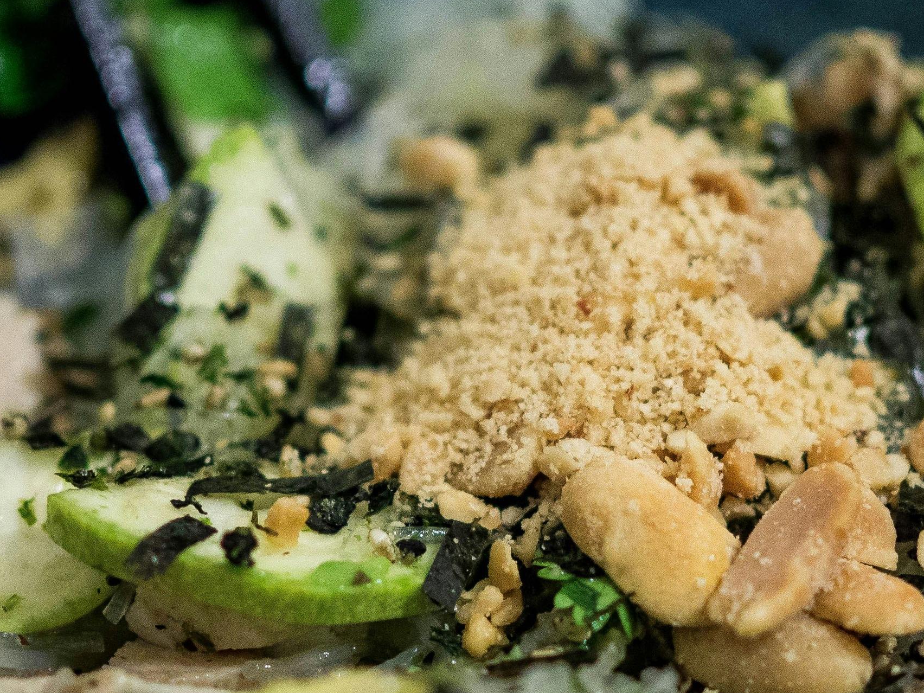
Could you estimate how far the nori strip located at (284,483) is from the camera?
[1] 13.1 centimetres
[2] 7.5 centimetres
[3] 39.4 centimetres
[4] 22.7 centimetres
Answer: [4] 22.7 centimetres
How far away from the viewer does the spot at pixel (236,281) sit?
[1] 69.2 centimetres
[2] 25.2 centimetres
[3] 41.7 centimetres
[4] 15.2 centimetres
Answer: [2] 25.2 centimetres
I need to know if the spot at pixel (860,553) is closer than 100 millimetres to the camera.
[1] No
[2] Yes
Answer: [1] No
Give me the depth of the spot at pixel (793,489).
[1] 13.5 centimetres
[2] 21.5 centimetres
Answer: [2] 21.5 centimetres
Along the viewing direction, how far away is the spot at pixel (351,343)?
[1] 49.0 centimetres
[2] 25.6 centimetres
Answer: [2] 25.6 centimetres
